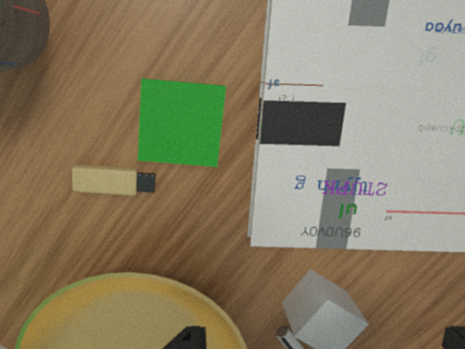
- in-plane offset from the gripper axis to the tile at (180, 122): 5.2 centimeters left; 5.4 centimeters up
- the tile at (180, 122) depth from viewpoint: 21.8 centimeters
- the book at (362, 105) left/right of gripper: Right
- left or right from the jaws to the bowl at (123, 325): Left
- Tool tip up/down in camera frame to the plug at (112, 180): Up
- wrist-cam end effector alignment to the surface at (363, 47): 5.0 centimeters right; 9.8 centimeters up
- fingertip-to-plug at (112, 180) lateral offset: 9.5 centimeters left
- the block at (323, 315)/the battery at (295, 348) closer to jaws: The block
